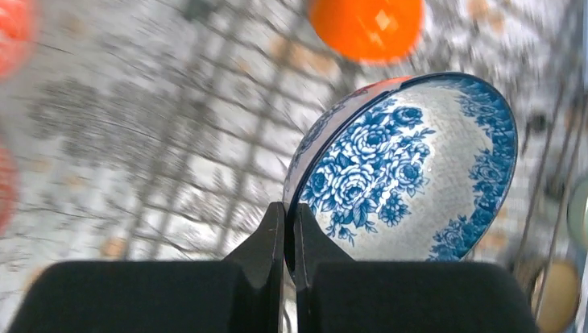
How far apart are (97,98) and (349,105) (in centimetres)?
25.5

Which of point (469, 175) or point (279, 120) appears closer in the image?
point (469, 175)

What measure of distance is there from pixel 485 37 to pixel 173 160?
43.6 centimetres

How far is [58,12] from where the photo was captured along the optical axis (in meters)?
0.283

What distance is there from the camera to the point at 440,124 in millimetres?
168

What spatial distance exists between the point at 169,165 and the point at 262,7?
182mm

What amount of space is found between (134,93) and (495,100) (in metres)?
0.282

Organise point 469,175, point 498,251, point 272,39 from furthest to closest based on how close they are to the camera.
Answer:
point 498,251 → point 272,39 → point 469,175

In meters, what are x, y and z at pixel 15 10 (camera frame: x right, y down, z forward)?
(-0.197, -0.110, 0.243)

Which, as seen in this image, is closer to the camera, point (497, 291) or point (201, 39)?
point (497, 291)

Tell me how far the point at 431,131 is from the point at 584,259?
0.578 metres

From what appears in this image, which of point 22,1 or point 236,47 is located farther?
point 236,47

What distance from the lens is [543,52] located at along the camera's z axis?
0.514 m

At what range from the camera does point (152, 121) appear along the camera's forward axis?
1.033 feet

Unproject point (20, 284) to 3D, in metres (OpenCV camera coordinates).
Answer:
(-0.225, 0.097, 0.286)

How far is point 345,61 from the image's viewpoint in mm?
386

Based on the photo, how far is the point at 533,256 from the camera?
518mm

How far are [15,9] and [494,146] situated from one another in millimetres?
320

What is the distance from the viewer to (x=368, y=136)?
16.5 centimetres

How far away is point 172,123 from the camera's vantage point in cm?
32.2

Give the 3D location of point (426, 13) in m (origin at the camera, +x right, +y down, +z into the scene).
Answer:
(0.165, -0.191, 0.425)

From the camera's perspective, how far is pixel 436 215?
0.617 feet

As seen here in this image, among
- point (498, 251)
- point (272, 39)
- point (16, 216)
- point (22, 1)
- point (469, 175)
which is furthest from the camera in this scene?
point (498, 251)
